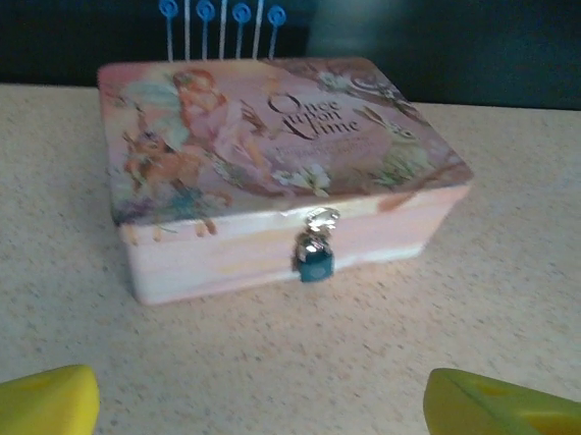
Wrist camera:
L/R offset to the tiny dark-blue padlock at <315, 265> from the tips? In millimetres, please.
Right 37 mm

Looking at this photo, what's the depth of the tiny dark-blue padlock at <315, 265>? In millimetres, please.
269 mm

